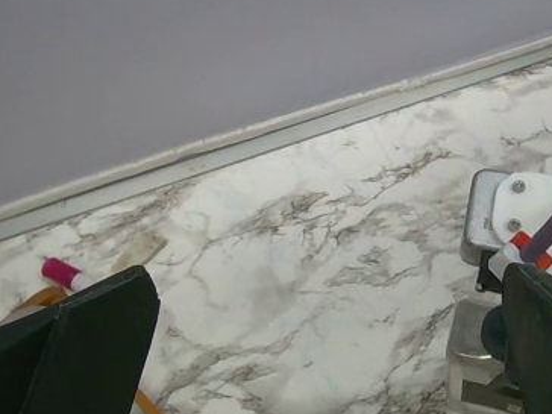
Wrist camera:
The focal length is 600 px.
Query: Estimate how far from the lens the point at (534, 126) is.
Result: The depth is 63.6 cm.
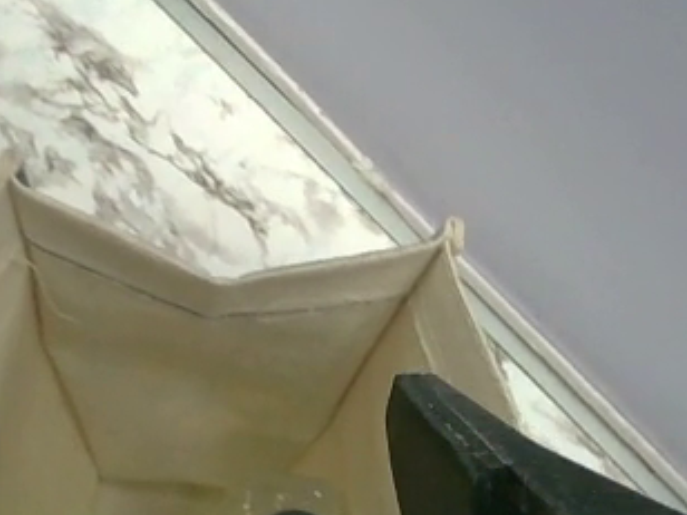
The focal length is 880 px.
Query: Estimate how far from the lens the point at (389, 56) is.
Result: The depth is 61.5 cm.
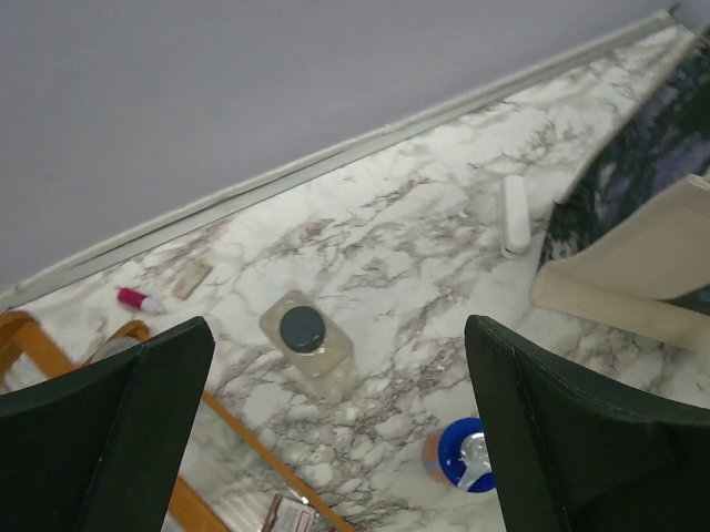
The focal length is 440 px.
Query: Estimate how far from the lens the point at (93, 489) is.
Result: The depth is 8.3 cm.
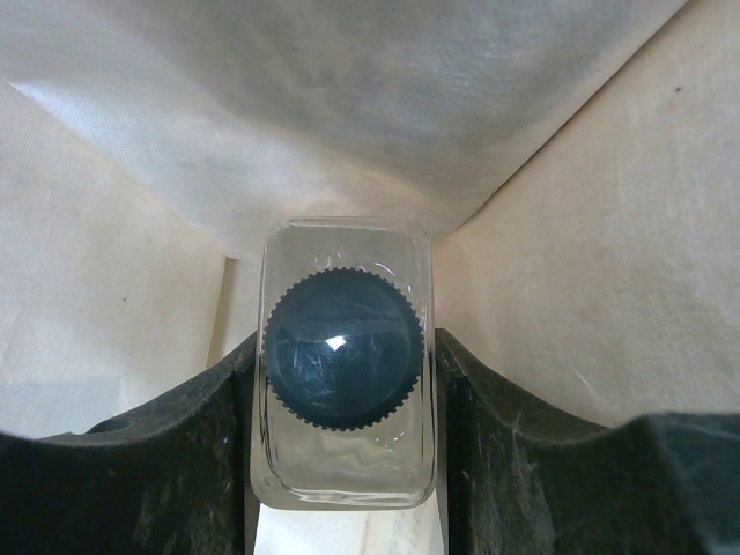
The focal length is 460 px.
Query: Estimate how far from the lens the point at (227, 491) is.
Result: The depth is 9.6 cm.
